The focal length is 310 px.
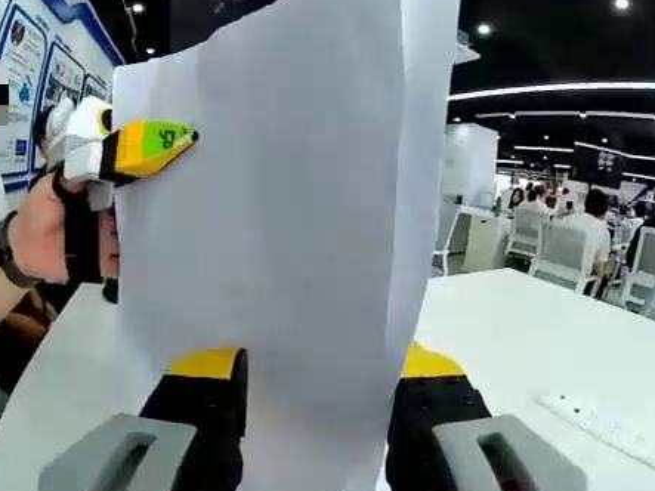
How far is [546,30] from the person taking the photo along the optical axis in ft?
6.769

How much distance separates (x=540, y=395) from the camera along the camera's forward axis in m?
0.303

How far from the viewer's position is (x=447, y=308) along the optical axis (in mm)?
594

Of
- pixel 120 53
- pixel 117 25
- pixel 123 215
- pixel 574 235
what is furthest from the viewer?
pixel 120 53

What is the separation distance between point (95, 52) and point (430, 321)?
4.040 metres

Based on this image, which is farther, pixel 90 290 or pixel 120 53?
pixel 120 53

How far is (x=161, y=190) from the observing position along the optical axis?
155 mm

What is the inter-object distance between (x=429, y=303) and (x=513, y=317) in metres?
0.188

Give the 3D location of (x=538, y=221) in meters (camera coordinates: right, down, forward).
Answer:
(2.246, -0.192, 2.759)

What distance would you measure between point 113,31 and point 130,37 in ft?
2.617

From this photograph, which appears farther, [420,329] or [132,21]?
[132,21]

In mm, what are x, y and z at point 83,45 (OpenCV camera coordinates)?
(-2511, -1974, 1946)

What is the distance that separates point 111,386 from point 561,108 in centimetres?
594.6

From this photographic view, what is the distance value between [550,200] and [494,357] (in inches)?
147.68

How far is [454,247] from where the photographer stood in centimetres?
387.1

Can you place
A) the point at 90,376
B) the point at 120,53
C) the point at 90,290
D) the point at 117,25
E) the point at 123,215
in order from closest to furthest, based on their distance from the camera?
the point at 123,215 → the point at 90,376 → the point at 90,290 → the point at 117,25 → the point at 120,53

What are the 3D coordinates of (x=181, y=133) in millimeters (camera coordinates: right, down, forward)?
(-78, -58, 145)

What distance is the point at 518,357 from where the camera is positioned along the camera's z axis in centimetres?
40.4

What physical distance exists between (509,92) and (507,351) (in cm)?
463.8

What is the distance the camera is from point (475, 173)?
19.785 feet

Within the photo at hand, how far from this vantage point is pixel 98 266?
20.1 centimetres

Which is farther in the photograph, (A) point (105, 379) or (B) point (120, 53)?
(B) point (120, 53)

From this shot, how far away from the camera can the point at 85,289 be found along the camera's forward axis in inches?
16.71
